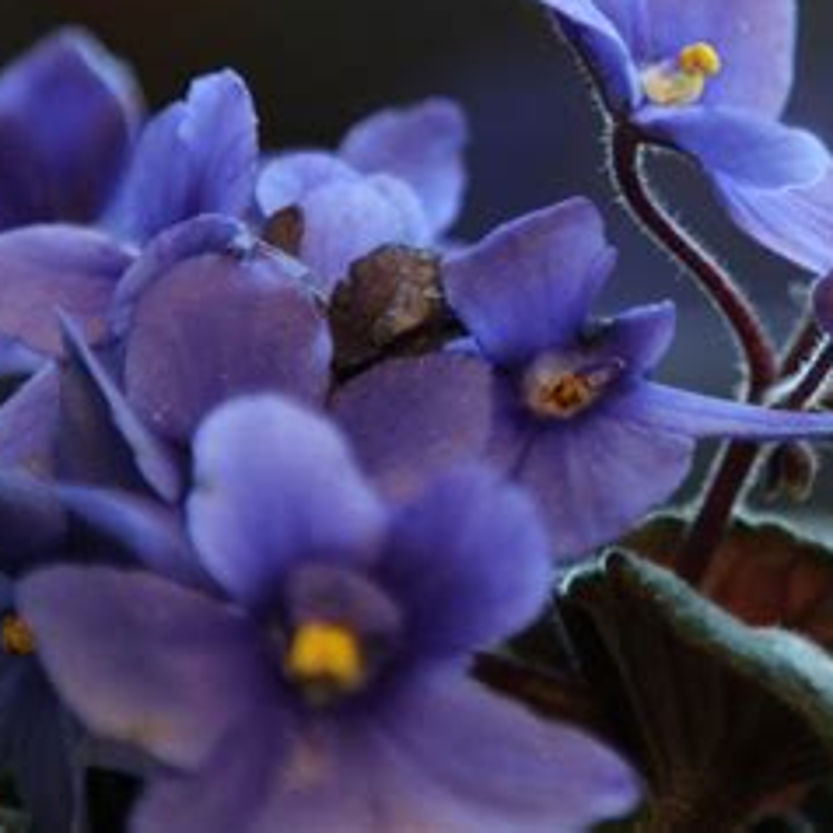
(1) the fuzzy stem near column 691, row 260, width
Solution: About 0.2 cm.
(2) How far into the scene is the purple flower near column 558, row 383, counting from the camera?
Solution: It's about 25.9 cm away.
(3) Depth estimate for the violet blossom near column 684, row 33, please.
Solution: Its depth is about 29.2 cm.
(4) What's the 3D distance the fuzzy stem near column 691, row 260 to the purple flower near column 558, row 383?
Solution: Around 2.5 cm, point to point.
